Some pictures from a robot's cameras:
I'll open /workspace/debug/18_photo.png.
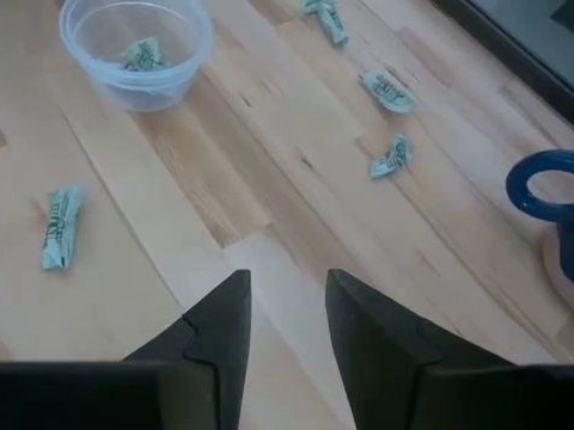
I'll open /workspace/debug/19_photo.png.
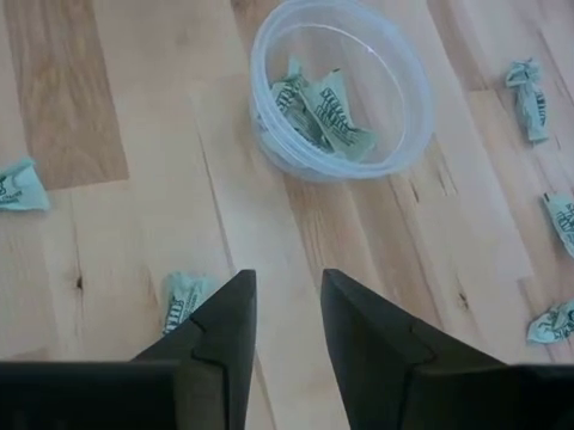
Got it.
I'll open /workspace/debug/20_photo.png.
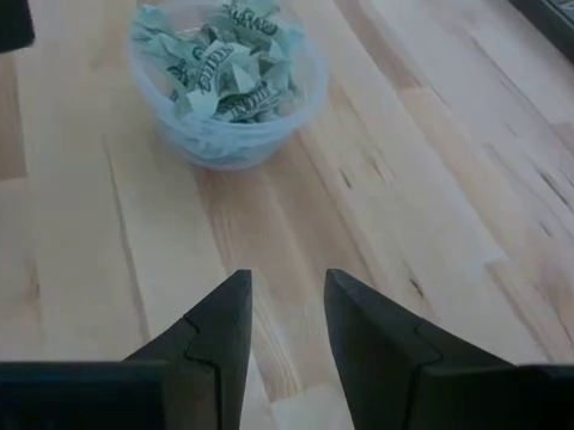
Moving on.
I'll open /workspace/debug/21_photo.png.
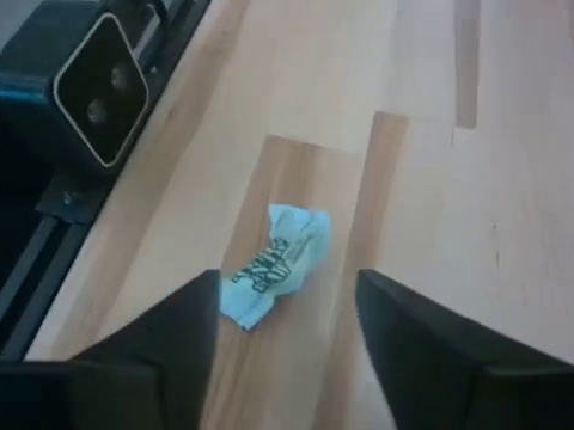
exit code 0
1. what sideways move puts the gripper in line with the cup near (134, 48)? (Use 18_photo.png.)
left by 10.4 cm
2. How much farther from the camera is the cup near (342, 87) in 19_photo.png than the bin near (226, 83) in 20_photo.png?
4.3 cm
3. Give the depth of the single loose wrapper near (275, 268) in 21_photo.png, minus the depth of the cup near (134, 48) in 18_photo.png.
-17.3 cm
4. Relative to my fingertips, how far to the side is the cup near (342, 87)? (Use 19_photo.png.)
right by 4.2 cm
